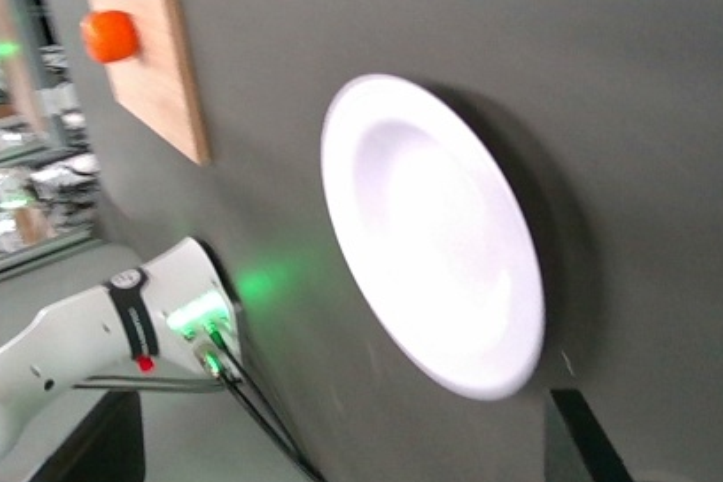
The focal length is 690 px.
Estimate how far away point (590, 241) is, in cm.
36.8
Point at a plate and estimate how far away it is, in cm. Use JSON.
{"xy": [431, 229], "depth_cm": 47.0}
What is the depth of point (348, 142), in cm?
49.1
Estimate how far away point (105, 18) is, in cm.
87.4
